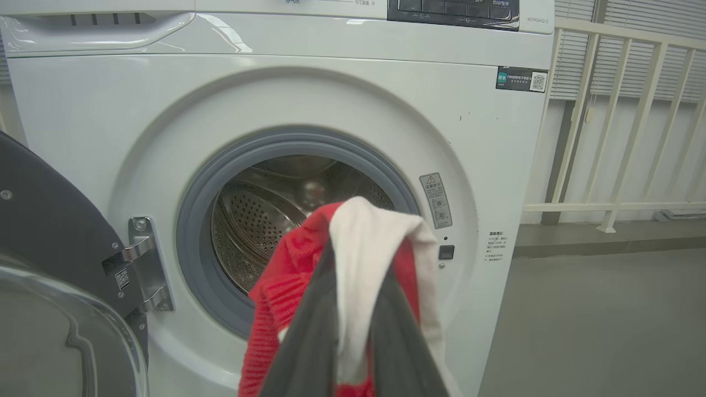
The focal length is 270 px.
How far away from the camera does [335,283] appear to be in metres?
0.079

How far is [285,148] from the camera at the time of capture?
0.326 metres

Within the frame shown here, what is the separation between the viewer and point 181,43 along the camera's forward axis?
0.262m

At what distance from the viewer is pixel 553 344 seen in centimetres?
84.5

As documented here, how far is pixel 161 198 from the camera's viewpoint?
1.080 feet

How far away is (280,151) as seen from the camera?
12.84 inches

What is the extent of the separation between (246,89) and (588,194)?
182.8cm

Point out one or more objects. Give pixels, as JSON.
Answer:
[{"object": "washing machine door", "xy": [50, 231]}]

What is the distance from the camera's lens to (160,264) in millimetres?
353

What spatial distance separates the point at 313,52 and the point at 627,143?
1.855 m

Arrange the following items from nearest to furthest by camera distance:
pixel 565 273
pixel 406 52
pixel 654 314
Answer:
pixel 406 52, pixel 654 314, pixel 565 273

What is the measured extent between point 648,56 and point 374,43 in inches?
69.48

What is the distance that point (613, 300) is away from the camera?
1049 mm

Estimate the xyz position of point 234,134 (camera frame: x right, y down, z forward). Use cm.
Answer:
(-14.2, -9.3, 31.4)

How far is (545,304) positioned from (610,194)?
952mm

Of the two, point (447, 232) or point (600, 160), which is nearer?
point (447, 232)

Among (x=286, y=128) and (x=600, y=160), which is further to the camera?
(x=600, y=160)

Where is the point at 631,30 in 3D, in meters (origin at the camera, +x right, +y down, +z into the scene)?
(1.227, -0.817, 1.100)
